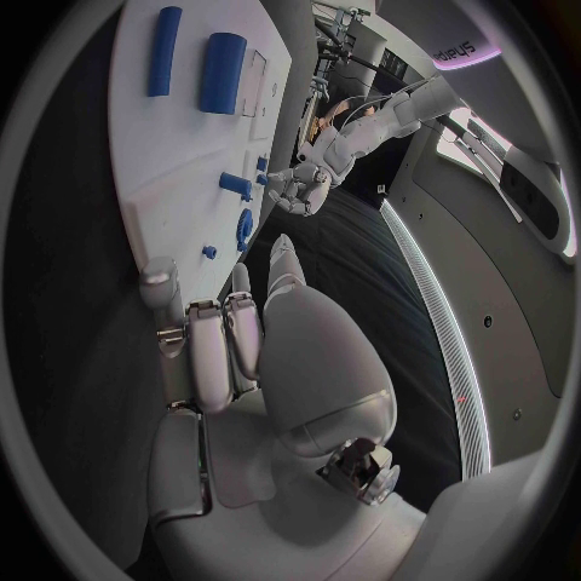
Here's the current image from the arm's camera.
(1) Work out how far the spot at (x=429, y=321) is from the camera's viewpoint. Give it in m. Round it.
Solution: 1.09 m or so.
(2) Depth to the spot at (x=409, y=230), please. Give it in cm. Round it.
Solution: Depth: 181 cm.
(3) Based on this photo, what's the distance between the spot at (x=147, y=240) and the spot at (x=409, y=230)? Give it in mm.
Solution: Around 2573 mm.
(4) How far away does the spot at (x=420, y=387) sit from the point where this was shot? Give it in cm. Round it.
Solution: About 69 cm.
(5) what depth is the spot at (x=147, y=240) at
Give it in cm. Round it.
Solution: Maybe 9 cm.
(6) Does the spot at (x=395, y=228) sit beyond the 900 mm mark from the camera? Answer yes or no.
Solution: yes
